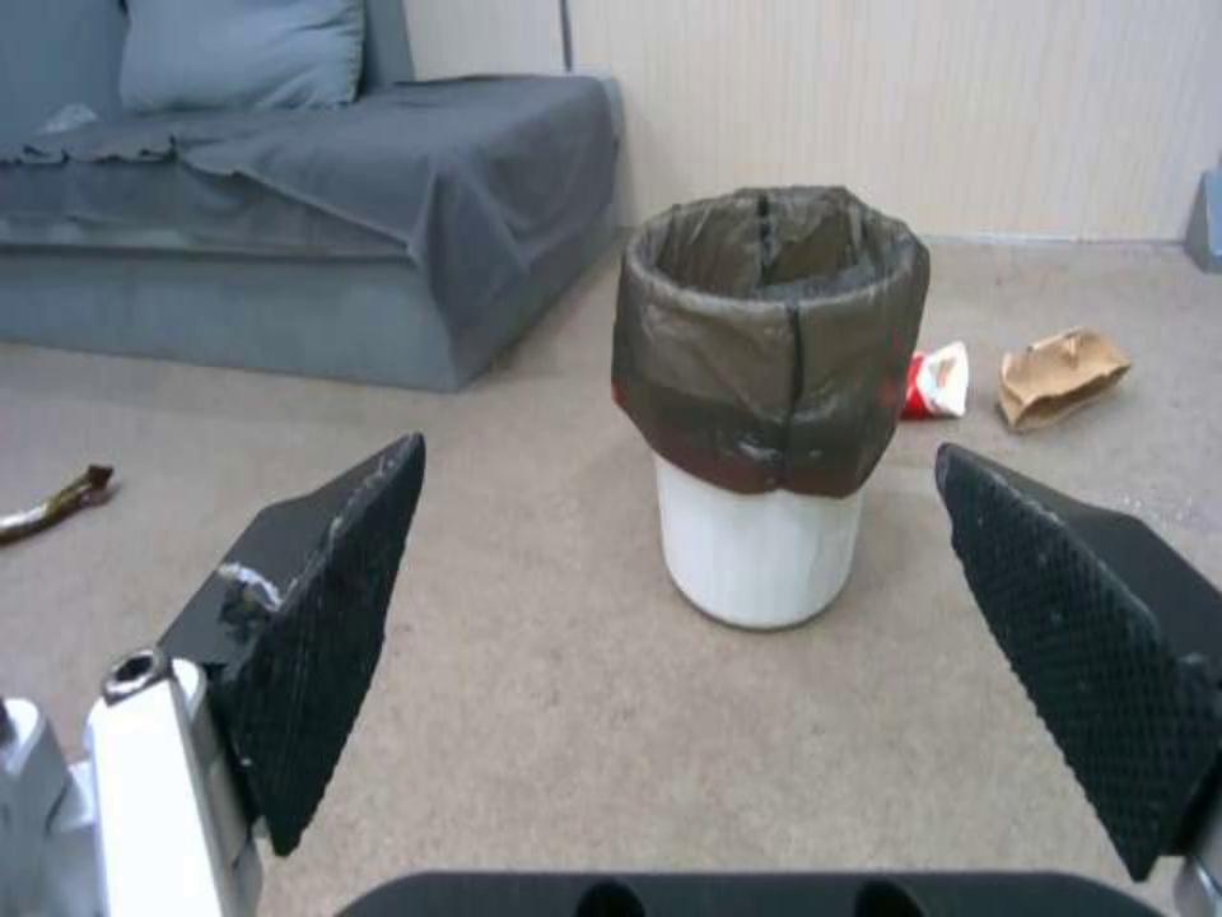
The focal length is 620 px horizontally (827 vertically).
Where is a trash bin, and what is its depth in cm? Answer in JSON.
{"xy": [765, 406], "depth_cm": 48.4}
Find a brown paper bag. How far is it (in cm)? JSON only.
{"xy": [1060, 373], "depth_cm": 84.2}
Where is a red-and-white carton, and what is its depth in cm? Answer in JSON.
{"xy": [936, 378], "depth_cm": 85.4}
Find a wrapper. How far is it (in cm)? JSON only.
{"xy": [51, 501], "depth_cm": 84.5}
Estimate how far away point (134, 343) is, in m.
1.270
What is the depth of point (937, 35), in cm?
128.4
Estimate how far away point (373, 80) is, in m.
1.543
